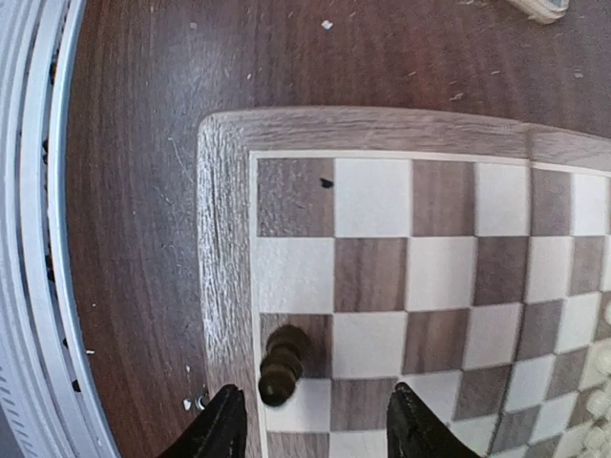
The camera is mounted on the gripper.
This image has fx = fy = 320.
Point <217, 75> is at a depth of 145 millimetres.
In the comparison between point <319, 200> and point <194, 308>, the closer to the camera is point <319, 200>.
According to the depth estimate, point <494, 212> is 121 millimetres from the camera.
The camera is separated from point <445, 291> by 124 millimetres.
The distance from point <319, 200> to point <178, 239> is 75 millimetres.
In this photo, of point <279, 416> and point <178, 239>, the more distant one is point <178, 239>.
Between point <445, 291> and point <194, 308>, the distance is 118 millimetres.
